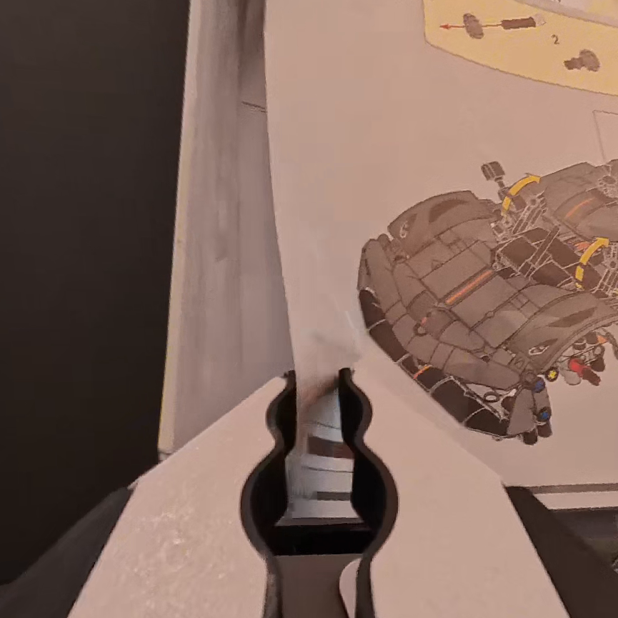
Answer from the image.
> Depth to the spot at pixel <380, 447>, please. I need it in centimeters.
10.0 cm
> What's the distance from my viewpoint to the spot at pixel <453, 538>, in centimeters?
7.9 cm
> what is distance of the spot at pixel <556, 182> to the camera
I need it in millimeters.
215 mm
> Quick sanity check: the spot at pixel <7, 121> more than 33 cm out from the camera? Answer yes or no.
No
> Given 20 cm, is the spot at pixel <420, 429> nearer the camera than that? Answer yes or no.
Yes
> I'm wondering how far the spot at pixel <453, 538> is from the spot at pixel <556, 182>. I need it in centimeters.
16.9 cm
